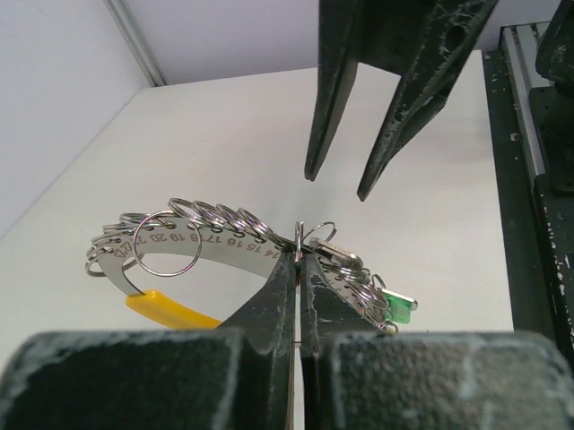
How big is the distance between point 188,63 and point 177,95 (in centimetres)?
11.6

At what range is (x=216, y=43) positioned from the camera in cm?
81.7

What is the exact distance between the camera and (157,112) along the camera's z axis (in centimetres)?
77.4

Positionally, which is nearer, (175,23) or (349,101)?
(349,101)

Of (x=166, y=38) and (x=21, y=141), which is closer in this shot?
(x=21, y=141)

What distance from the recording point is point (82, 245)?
540 millimetres

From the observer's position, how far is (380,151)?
0.174 metres

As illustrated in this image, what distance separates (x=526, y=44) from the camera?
0.593 metres

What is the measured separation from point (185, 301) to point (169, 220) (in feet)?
1.017

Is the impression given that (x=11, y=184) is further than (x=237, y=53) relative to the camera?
No

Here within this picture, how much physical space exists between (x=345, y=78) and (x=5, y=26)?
0.670 meters

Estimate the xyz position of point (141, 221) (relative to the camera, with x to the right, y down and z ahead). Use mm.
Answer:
(-51, 2, 138)

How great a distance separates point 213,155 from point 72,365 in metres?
0.595

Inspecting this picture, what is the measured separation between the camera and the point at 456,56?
0.522 feet

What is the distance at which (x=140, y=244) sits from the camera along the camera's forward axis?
141 millimetres

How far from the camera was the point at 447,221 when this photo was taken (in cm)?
40.4

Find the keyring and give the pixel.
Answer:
(217, 240)

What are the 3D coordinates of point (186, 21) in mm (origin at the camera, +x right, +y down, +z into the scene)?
(-206, -396, 801)
